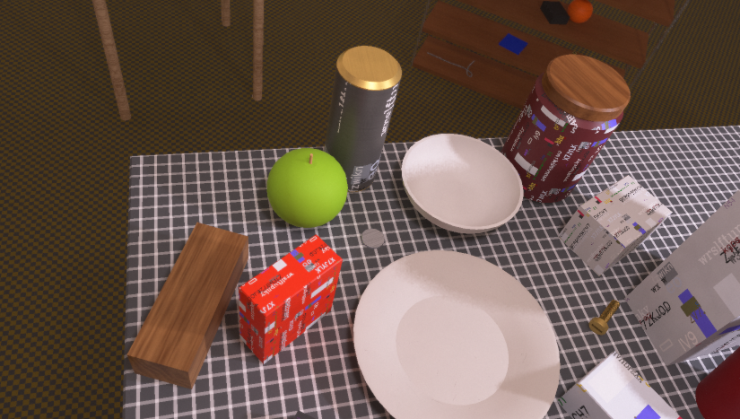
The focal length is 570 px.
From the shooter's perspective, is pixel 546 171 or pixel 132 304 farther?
pixel 546 171

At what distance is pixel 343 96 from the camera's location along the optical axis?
0.455m

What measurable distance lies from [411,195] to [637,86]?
192.3cm

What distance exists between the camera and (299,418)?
15.28 inches

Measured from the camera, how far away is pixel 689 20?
248.9 centimetres

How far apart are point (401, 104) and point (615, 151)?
4.055 ft

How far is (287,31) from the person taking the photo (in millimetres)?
1971

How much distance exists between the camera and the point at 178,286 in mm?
419

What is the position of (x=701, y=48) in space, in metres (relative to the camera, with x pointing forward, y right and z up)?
(2.358, 1.376, 0.666)

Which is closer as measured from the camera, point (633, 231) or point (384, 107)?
point (384, 107)

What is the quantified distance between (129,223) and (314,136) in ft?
4.014

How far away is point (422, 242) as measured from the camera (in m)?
0.521

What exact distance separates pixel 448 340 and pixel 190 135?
4.336 ft

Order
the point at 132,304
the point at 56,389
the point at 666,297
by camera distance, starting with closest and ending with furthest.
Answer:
the point at 132,304 → the point at 666,297 → the point at 56,389

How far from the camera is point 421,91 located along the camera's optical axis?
6.205 feet

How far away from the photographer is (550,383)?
0.436m

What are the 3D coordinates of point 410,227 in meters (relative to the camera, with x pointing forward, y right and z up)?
(0.529, 0.038, -0.017)
